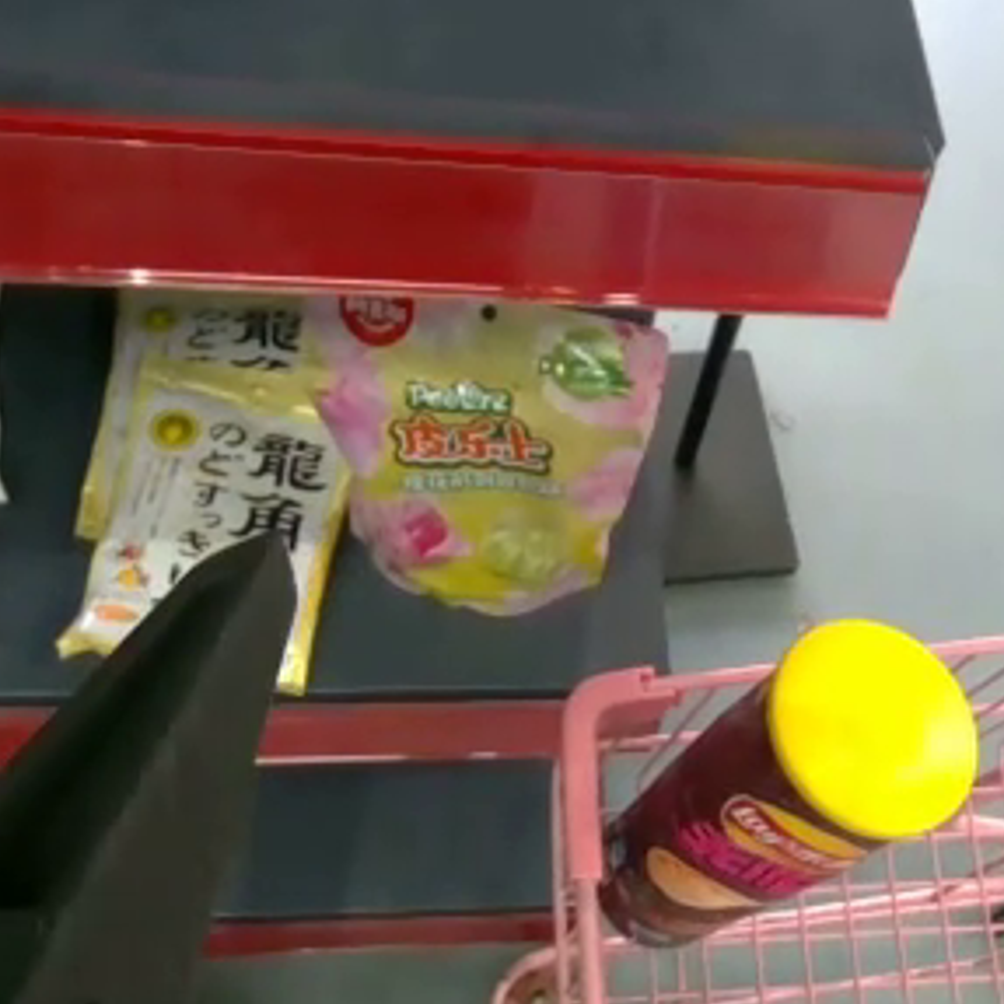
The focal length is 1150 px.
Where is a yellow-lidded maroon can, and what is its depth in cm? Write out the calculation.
Pixel: (827, 771)
Edge pixels: (715, 726), (848, 865)
Apparent span = sqrt((848 - 715)**2 + (865 - 726)**2) = 192 px
Physical span ~ 5.8 cm
Depth = focal length * physical span / apparent span = 1150 * 5.8 / 192 = 34.7 cm
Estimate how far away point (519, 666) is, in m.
0.648
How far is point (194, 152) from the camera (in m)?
0.254
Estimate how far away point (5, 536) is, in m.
0.637
